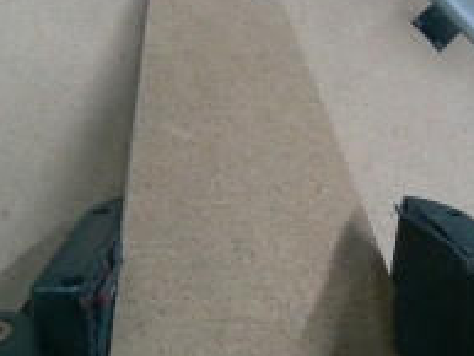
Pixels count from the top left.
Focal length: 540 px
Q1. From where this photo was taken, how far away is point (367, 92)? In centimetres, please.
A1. Estimated at 20.7 centimetres.

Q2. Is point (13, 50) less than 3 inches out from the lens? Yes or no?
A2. no

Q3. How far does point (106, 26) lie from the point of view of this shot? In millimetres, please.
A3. Around 185 millimetres.

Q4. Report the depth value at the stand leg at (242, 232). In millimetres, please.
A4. The camera is 98 millimetres from the stand leg at (242, 232).

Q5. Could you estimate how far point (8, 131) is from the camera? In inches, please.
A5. Point (8, 131) sits about 6.1 inches away.

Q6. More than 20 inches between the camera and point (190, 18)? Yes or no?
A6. no

